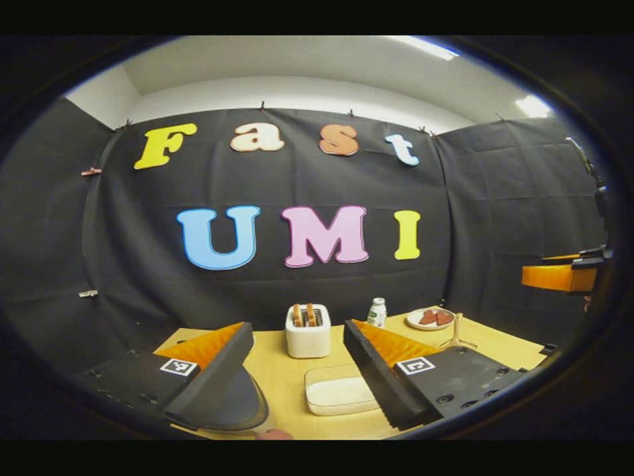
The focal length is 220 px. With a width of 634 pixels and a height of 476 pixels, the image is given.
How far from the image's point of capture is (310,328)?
1.752ft

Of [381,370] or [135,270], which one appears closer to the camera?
[381,370]

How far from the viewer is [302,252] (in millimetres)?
809

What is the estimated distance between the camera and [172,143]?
0.67m

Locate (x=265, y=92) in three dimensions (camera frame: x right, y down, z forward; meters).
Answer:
(-0.235, -0.839, 0.798)

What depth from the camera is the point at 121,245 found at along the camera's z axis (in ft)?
1.97

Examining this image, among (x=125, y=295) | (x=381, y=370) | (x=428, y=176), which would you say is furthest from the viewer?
(x=428, y=176)

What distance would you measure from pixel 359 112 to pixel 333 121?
198 mm

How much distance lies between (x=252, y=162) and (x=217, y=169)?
148mm

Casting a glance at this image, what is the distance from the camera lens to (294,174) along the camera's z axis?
819 mm

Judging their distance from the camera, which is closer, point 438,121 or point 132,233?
point 132,233

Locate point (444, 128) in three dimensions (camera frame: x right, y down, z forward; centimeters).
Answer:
(82.9, -77.8, 98.3)

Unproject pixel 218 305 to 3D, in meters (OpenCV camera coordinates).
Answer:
(-0.393, 0.312, 0.748)

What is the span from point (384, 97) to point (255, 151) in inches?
32.60

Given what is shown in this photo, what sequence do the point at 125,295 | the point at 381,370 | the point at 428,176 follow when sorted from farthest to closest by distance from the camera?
the point at 428,176 > the point at 125,295 > the point at 381,370

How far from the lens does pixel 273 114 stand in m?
0.79

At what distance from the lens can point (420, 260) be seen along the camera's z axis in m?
0.89

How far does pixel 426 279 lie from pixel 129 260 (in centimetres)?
134.8

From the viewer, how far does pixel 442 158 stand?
937 millimetres

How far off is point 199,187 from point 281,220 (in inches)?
14.67

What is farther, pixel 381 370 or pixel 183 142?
pixel 183 142

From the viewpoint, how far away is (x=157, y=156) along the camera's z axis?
652mm

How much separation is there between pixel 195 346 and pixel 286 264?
2.383 feet
